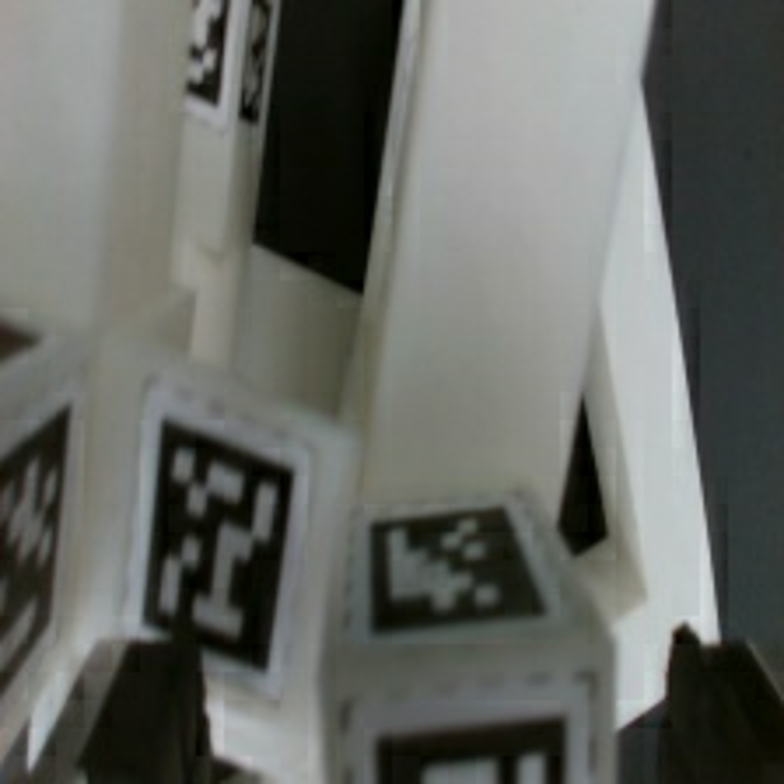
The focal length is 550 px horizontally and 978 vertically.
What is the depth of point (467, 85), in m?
0.08
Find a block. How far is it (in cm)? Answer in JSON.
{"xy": [467, 642], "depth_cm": 6.1}
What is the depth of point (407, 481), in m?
0.09
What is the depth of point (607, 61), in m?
0.08
